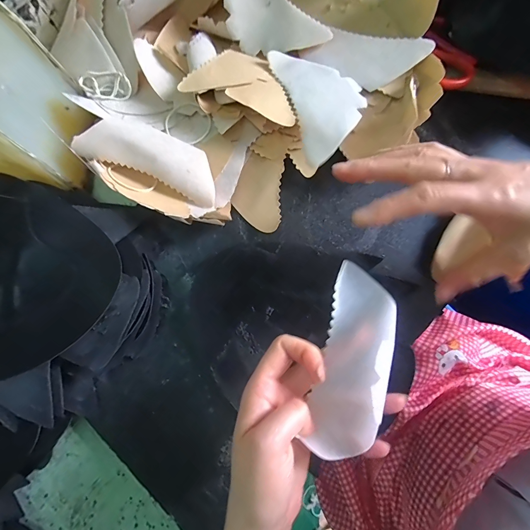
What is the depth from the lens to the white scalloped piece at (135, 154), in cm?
31.6
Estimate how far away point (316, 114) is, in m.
0.30
